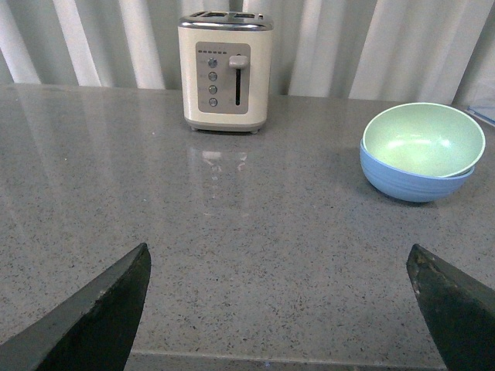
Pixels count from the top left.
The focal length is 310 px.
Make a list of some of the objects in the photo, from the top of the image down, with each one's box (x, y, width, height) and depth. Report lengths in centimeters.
white curtain: [0, 0, 495, 104], 71.4 cm
cream toaster: [178, 11, 95, 122], 46.4 cm
light green bowl: [363, 103, 123, 74], 41.9 cm
blue bowl: [360, 141, 114, 62], 35.1 cm

